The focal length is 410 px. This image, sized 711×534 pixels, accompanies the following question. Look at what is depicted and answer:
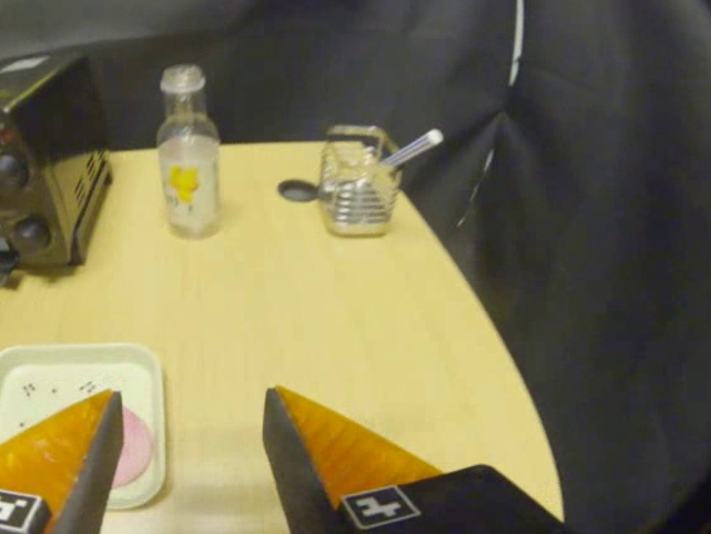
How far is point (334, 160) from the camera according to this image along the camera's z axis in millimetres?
430

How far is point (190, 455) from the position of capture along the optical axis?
226mm

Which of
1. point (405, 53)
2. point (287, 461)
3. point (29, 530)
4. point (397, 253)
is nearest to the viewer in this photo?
point (29, 530)

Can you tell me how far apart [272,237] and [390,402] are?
0.231 metres

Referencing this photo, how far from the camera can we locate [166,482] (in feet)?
0.675

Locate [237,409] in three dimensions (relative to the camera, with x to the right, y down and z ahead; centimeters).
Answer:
(-7.6, 11.7, 26.3)

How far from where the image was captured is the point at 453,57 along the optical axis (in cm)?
67.1

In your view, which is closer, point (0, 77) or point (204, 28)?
point (0, 77)

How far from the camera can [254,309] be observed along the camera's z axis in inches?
13.40

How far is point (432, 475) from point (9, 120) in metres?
0.337

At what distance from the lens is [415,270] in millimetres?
424

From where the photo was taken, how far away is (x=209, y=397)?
26.4 centimetres

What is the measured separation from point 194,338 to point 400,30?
0.660 m

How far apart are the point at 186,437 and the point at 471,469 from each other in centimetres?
21.2

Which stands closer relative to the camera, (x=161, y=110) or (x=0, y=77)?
(x=0, y=77)

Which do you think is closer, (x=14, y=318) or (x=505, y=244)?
(x=14, y=318)

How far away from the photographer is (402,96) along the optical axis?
0.693 m

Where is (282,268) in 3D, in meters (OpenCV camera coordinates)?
(-0.071, 0.002, 0.386)

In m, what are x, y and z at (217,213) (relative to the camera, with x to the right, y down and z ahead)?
(-0.144, -0.064, 0.397)

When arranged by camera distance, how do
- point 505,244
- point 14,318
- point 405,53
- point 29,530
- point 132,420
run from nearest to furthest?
point 29,530 < point 132,420 < point 14,318 < point 405,53 < point 505,244

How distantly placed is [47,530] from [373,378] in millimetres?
276

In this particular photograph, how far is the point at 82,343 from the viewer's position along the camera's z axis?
0.865 ft

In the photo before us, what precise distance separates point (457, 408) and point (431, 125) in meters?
0.626
